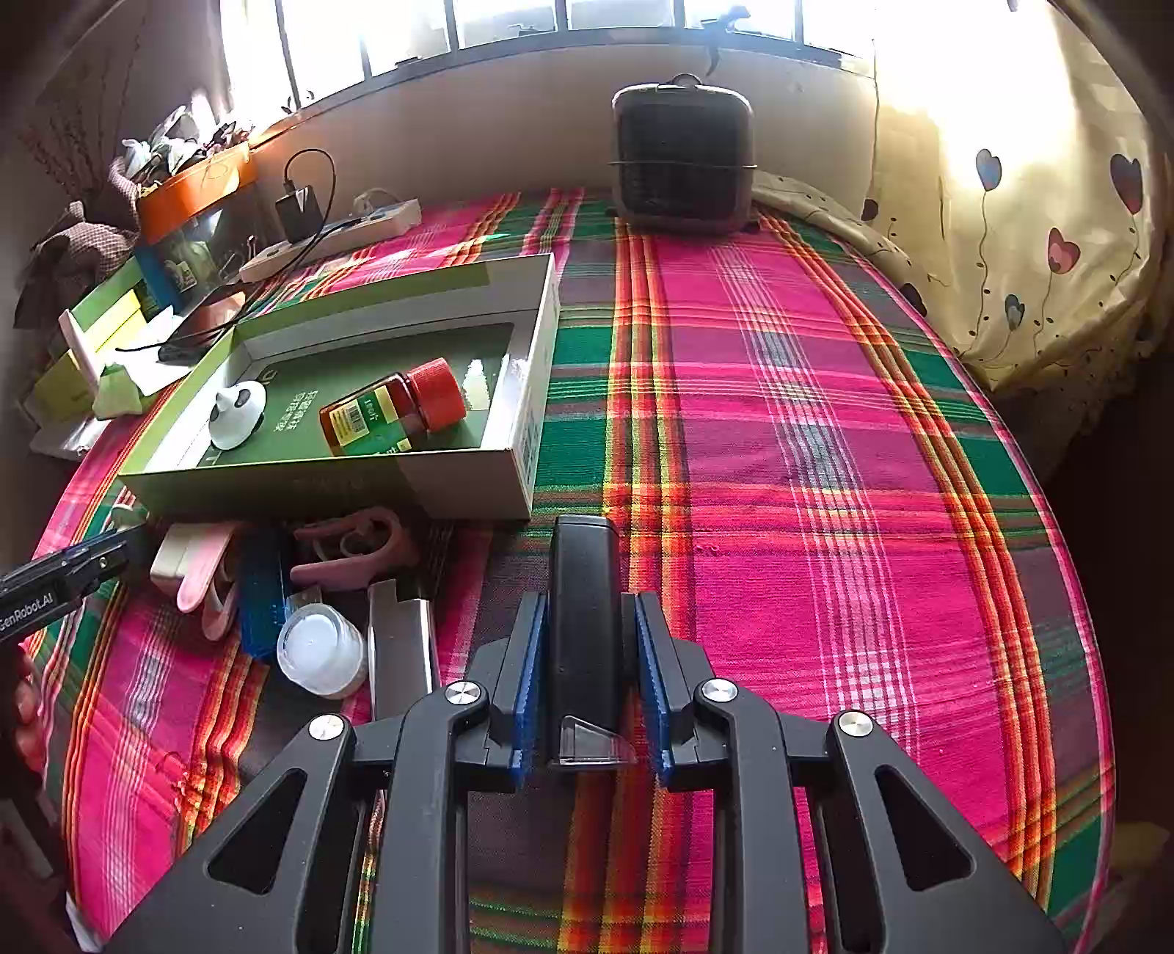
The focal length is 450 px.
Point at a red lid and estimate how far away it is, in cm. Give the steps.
Position in the image: (438, 392)
Edges: (417, 402), (459, 386)
Size in the image = sqrt((459 - 417)^2 + (402 - 386)^2) = 45 px
Actual size: about 1.8 cm
Distance = focal length * actual size / size in the image = 450 * 1.8 / 45 = 18.0 cm
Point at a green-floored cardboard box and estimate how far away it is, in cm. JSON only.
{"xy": [483, 316], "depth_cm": 24.1}
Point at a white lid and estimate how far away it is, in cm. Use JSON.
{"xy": [320, 647], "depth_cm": 11.1}
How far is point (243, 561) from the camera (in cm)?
13.6
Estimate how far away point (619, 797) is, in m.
0.097
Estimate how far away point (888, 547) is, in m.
0.133
